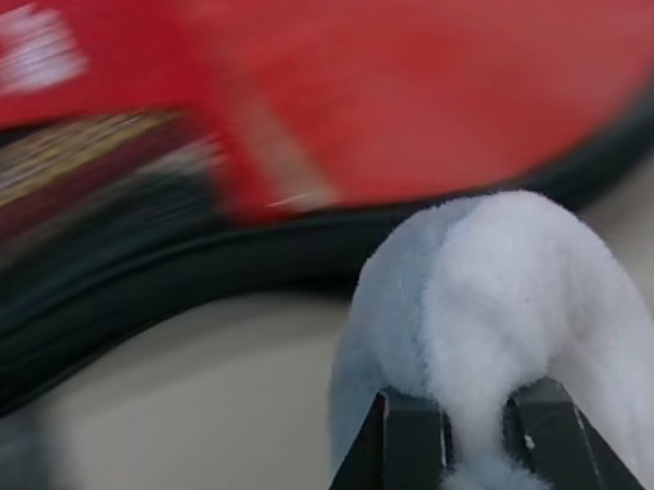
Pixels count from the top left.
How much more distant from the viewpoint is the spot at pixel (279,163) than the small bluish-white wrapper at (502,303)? around 11.2 centimetres
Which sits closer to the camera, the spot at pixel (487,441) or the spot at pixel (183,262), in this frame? the spot at pixel (487,441)
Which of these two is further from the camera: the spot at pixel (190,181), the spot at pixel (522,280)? the spot at pixel (190,181)
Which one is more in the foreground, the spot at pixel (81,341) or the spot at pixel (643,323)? the spot at pixel (643,323)
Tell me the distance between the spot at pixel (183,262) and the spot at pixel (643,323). around 11.4 centimetres
